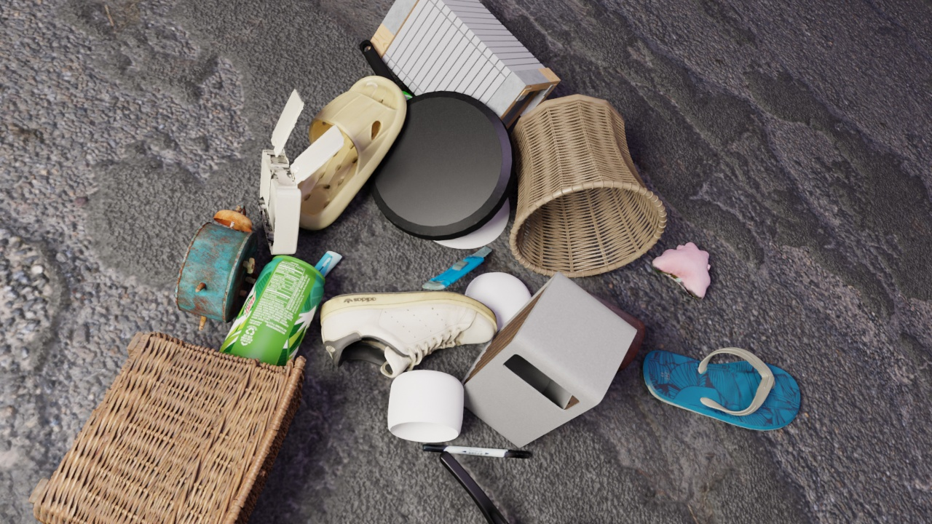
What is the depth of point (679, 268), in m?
1.105
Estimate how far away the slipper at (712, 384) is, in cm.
104.2
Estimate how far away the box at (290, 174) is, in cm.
86.5
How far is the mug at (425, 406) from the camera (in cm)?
85.1
